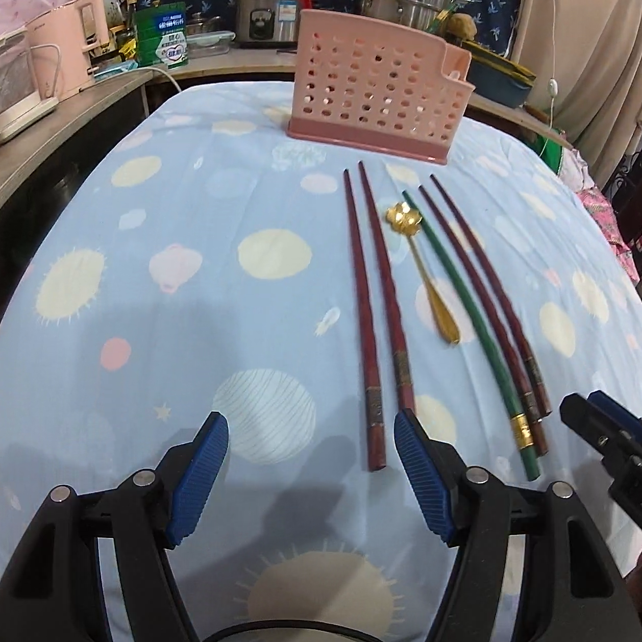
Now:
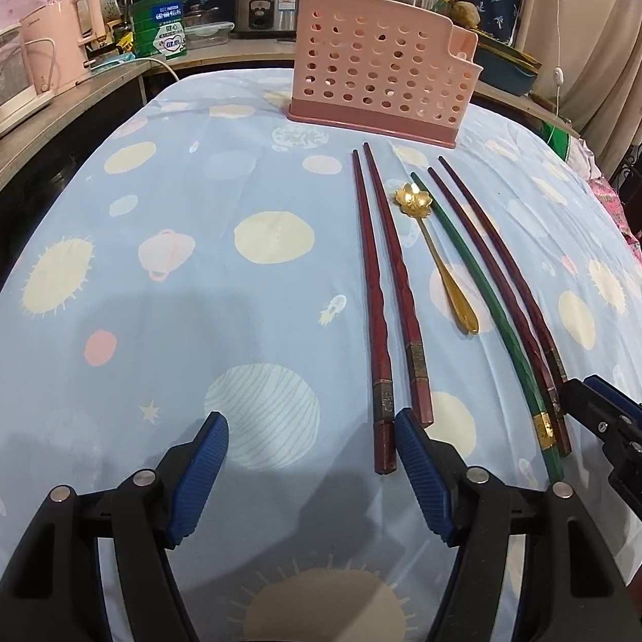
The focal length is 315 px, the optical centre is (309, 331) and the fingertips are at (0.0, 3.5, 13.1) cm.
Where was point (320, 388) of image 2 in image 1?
[316, 392]
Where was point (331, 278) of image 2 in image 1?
[326, 293]
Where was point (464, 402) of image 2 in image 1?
[445, 405]
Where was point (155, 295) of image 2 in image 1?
[164, 306]
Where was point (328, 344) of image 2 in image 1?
[323, 352]
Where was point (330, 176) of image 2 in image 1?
[327, 195]
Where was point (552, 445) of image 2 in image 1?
[529, 445]
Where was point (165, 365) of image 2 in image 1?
[176, 370]
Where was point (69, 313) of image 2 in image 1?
[83, 321]
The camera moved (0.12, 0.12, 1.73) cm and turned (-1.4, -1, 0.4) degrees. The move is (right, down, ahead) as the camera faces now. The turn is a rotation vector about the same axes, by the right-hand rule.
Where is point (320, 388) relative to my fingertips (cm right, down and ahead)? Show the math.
In image 1: (316, 392)
Lens distortion: small
With the camera's turn undone = (316, 392) rotated by (1.4, 1, -0.4) degrees = (322, 384)
Parallax in y = 384 - 388 = -4 px, too small to triangulate
Depth by eye: about 13.3 cm
Right of the camera = (x - centre x) * depth / focal length = (320 - 309) * 13.3 / 315 = 0.5 cm
Down from the camera = (y - centre y) * depth / focal length = (388 - 331) * 13.3 / 315 = 2.4 cm
Offset = (right, down, depth) - fingertips = (0.5, 2.4, 13.3) - (0.0, 3.5, 13.1) = (0.5, -1.1, 0.2) cm
Between the fingers? maybe
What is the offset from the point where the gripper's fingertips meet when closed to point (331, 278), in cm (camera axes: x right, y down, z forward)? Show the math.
In image 1: (326, 293)
Lens distortion: small
With the camera's turn undone = (326, 293) rotated by (1.4, 1, -0.4) degrees = (331, 285)
Parallax in y = 285 - 278 = 7 px, too small to triangulate
Depth by eye: about 16.3 cm
Right of the camera = (x - centre x) * depth / focal length = (331 - 309) * 16.3 / 315 = 1.1 cm
Down from the camera = (y - centre y) * depth / focal length = (278 - 331) * 16.3 / 315 = -2.7 cm
Offset = (right, down, depth) - fingertips = (1.1, -2.7, 16.3) - (0.0, 3.5, 13.1) = (1.1, -6.2, 3.2) cm
Between the fingers? no
